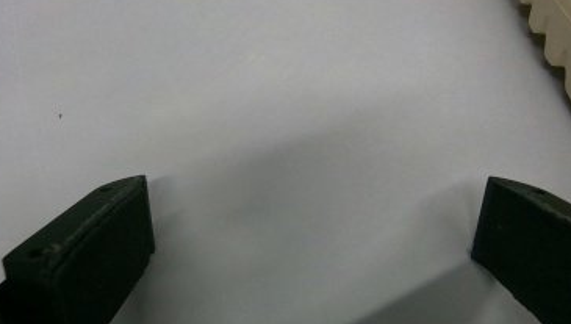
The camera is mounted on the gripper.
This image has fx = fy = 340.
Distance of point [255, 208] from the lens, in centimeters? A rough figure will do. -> about 12 cm
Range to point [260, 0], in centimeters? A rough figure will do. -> about 16 cm
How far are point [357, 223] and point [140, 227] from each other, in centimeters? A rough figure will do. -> about 7 cm
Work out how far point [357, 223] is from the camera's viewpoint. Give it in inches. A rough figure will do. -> about 5 in
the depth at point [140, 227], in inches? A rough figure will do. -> about 4 in
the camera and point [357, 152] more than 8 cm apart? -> yes
